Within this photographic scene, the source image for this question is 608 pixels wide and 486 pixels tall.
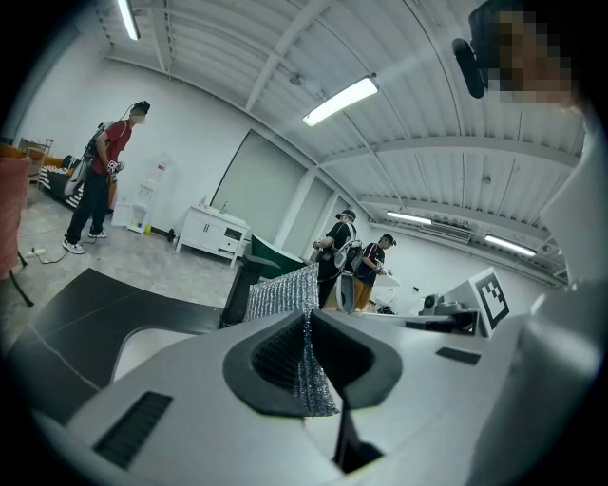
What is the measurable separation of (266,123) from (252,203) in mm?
1557

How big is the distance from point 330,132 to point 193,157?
2.37 metres

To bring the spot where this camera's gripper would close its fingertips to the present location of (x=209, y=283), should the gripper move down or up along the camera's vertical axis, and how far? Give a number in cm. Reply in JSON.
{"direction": "down", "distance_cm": 44.6}

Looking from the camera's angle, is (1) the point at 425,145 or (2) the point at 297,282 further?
(1) the point at 425,145

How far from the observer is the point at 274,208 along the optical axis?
3.01 metres

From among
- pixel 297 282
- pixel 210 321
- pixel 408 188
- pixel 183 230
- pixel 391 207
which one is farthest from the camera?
pixel 391 207

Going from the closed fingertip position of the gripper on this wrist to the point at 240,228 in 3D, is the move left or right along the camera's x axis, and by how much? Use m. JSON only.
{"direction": "left", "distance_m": 1.060}

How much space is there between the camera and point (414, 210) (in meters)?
2.79

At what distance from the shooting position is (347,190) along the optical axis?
11.765ft

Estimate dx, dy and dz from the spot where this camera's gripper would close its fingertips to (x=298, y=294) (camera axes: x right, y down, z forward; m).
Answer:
(-0.014, -0.006, 0.016)

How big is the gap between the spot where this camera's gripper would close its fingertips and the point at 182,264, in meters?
2.19

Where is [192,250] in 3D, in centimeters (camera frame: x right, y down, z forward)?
(-190.2, 13.0, 205.8)

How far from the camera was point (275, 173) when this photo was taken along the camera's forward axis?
2.81 m

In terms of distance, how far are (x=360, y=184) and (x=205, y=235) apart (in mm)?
3502

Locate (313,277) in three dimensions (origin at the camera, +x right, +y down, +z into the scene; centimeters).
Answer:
(0.7, 3.4, 13.4)

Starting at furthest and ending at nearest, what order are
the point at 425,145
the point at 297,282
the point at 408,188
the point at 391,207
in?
the point at 391,207
the point at 408,188
the point at 425,145
the point at 297,282

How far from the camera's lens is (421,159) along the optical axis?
164.3 cm

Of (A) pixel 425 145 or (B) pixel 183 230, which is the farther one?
(B) pixel 183 230

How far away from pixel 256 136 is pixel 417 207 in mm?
3673

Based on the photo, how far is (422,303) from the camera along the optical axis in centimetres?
299.9

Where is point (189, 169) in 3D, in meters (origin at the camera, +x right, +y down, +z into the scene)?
(-1.954, -1.238, 1.883)

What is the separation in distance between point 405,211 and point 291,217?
276.8cm

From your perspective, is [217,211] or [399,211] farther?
[399,211]

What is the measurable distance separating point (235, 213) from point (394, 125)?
9.710ft

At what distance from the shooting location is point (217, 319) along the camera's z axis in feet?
0.96

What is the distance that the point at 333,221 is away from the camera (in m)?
3.90

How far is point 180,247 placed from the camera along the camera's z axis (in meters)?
1.76
